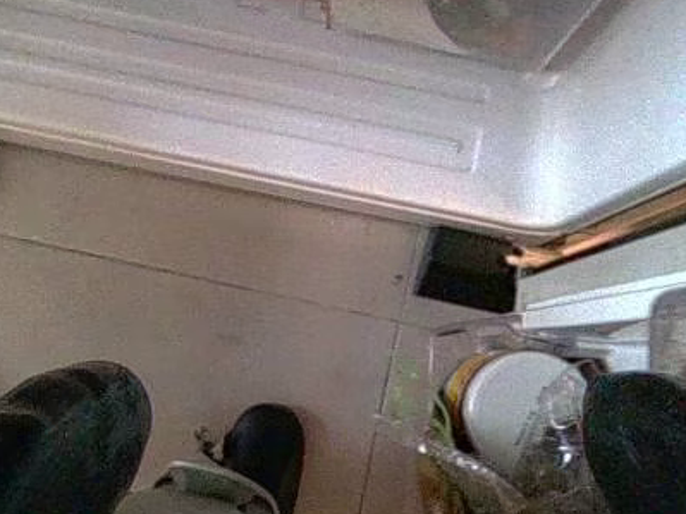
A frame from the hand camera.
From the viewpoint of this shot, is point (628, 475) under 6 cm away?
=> no
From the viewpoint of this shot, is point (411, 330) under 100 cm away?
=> yes
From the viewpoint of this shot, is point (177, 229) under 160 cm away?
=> yes
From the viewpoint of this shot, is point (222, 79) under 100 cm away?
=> yes
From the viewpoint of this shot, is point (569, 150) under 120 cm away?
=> yes
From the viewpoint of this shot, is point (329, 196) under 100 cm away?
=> yes
